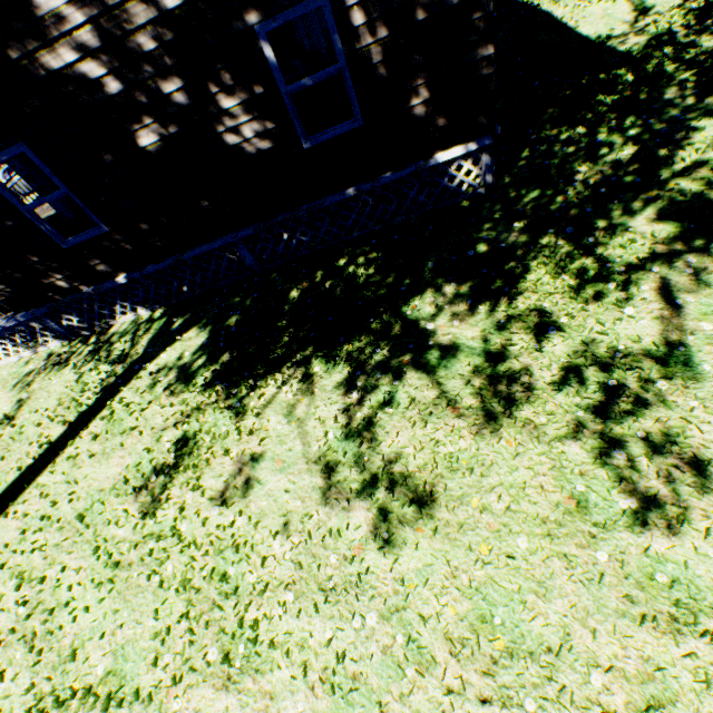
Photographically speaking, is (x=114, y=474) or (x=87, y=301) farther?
(x=87, y=301)

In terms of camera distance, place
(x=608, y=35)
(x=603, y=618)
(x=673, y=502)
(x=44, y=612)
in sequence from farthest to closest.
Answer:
(x=608, y=35), (x=44, y=612), (x=673, y=502), (x=603, y=618)

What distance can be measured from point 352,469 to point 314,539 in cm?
89

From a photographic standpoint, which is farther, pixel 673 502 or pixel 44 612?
pixel 44 612

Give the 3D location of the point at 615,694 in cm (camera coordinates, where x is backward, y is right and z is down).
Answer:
(-269, 196, 255)

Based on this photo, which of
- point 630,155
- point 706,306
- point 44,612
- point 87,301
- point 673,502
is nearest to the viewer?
point 673,502

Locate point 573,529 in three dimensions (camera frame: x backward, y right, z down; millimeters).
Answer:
(-3318, 2017, 1613)

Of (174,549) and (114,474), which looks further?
(114,474)

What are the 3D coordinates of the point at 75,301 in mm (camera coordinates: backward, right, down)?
(-7891, -6226, -1221)

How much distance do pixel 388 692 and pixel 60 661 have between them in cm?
394

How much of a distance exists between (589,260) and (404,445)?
12.6ft

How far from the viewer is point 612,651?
2830 millimetres

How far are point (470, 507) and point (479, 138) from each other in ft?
19.2

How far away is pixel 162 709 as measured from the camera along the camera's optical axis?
357cm

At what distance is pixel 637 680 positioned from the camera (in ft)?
8.86

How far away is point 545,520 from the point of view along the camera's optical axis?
3.48 metres

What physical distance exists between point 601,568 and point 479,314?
10.7ft

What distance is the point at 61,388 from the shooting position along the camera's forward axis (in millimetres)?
7602

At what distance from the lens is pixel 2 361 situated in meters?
9.05

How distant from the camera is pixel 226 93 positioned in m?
5.27

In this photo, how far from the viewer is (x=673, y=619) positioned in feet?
9.27

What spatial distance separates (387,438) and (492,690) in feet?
8.02

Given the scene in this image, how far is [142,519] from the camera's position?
4.98m
